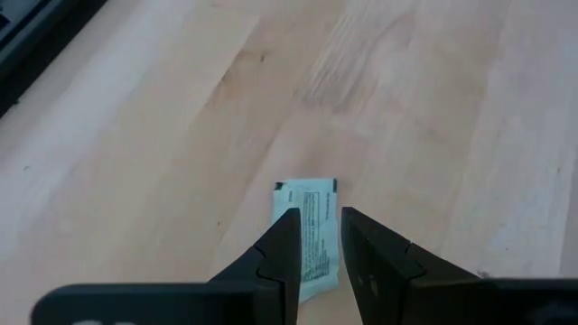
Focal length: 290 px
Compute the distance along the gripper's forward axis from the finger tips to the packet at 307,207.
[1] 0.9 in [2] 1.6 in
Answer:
1
